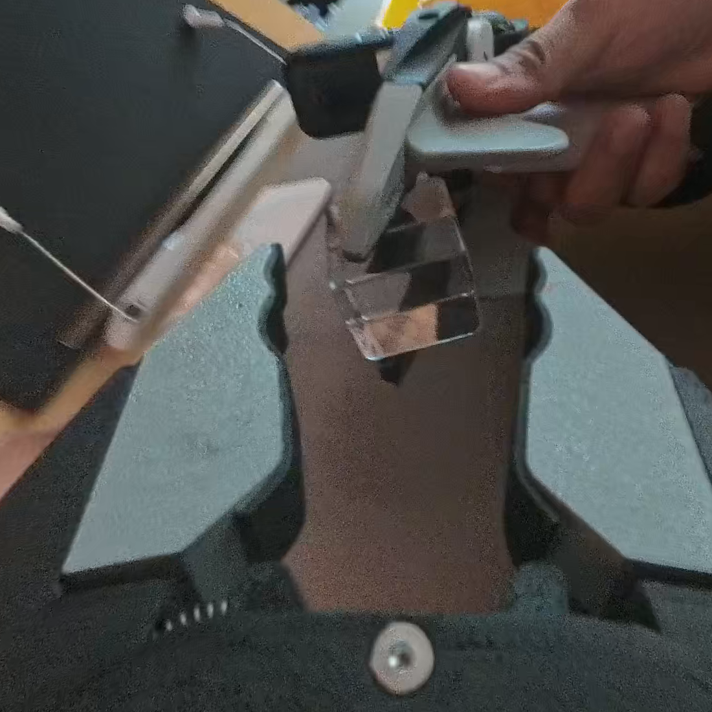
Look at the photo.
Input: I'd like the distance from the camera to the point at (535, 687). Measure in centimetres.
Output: 5.1
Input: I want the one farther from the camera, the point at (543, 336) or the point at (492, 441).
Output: point at (492, 441)
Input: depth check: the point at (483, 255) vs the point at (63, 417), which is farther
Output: point at (63, 417)
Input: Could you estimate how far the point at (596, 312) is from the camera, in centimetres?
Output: 9.9
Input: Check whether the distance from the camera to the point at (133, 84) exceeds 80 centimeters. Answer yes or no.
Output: No
